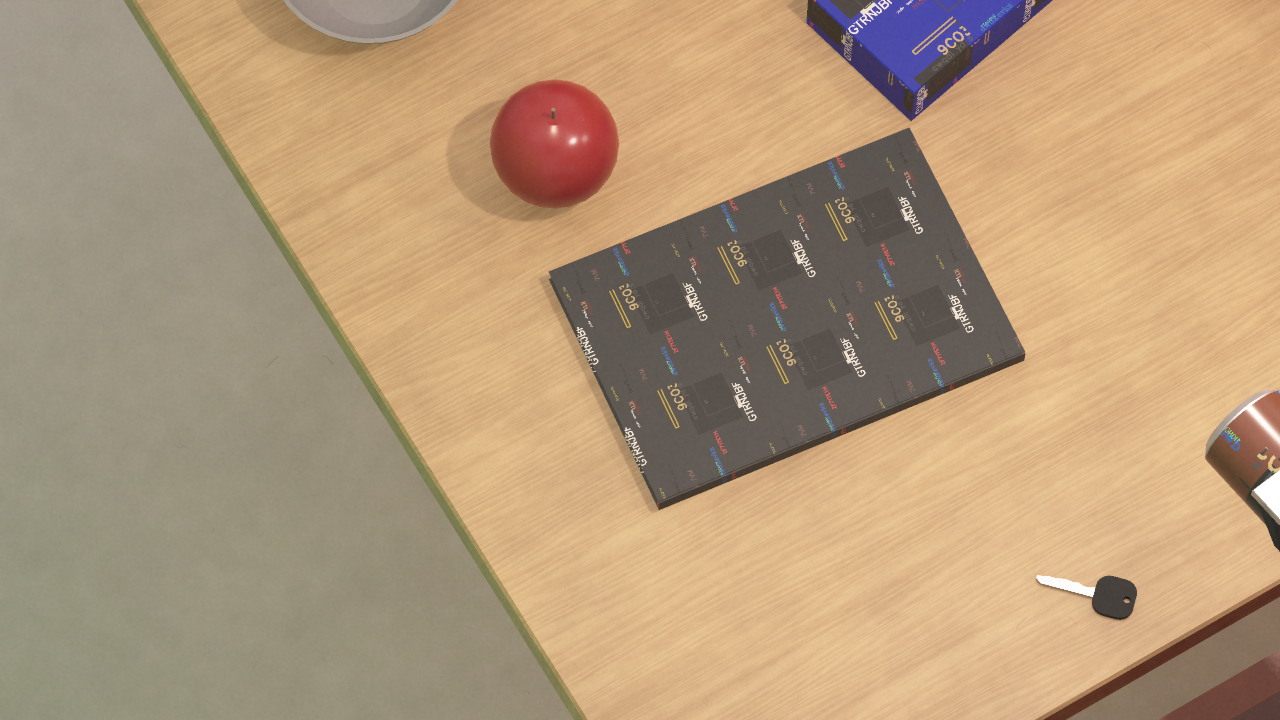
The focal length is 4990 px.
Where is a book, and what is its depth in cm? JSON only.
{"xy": [785, 317], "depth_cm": 292.0}
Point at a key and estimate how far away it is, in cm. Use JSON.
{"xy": [1101, 594], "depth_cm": 285.9}
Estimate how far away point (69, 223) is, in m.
3.65
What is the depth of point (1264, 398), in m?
2.55
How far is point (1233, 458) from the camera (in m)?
2.55
